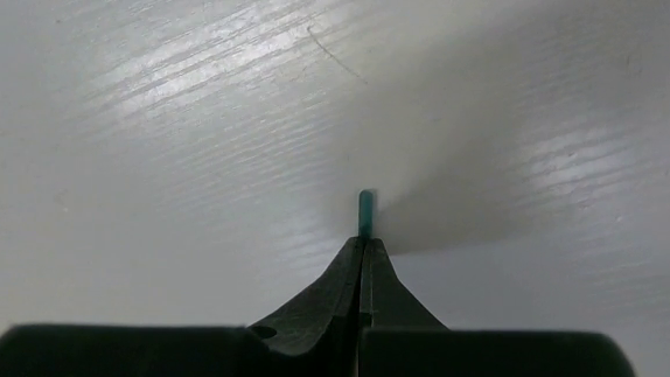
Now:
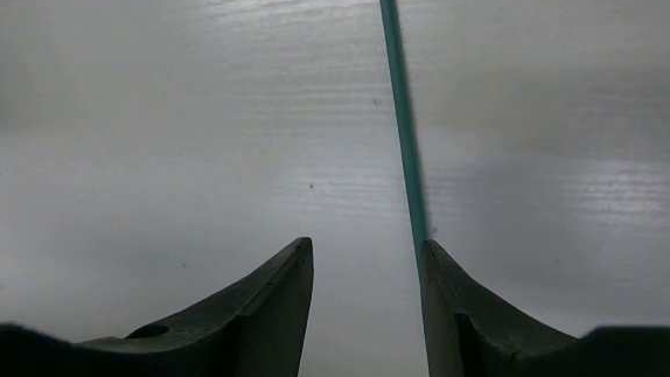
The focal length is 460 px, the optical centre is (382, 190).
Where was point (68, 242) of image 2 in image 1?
out of view
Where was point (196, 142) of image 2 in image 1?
out of view
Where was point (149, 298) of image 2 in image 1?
out of view
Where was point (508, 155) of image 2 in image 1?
hidden
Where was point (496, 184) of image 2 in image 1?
out of view
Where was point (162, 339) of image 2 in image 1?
on the gripper
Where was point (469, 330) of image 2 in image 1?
on the gripper
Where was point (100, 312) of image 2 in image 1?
out of view
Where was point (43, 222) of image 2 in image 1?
out of view
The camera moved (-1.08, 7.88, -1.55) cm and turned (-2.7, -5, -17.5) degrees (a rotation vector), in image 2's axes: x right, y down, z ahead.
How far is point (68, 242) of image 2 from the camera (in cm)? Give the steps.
In image 1: out of view, so can't triangulate
Estimated depth ≈ 27.4 cm
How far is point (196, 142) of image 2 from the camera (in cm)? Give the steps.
In image 1: out of view, so can't triangulate
Estimated depth ≈ 22.0 cm
